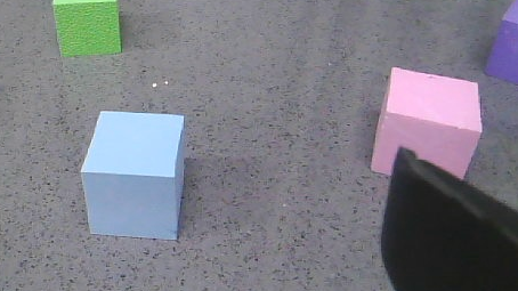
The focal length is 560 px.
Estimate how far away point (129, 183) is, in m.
0.353
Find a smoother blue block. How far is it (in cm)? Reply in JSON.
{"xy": [132, 172], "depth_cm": 35.0}
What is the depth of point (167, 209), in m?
0.364
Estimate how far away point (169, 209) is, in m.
0.364
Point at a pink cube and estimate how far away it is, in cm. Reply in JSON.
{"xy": [431, 111], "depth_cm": 39.7}
